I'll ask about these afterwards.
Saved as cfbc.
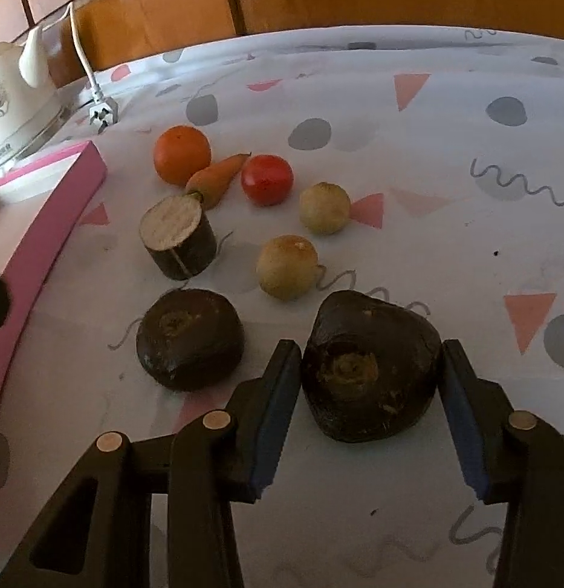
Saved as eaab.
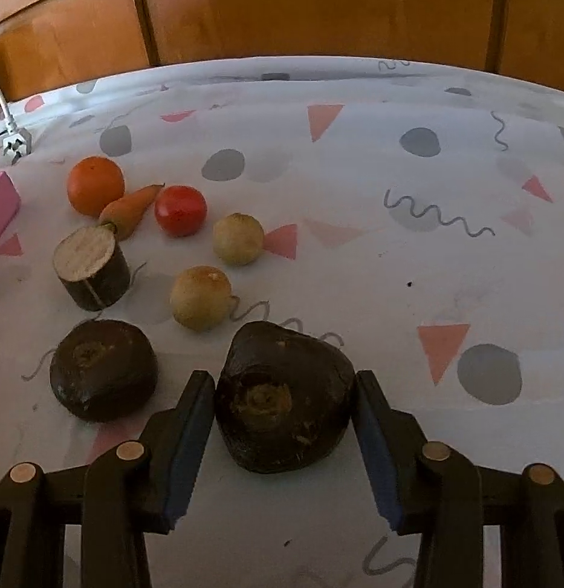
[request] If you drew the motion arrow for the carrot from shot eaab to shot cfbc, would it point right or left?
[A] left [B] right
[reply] B
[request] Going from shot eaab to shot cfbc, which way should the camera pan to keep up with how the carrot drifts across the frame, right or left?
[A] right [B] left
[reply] A
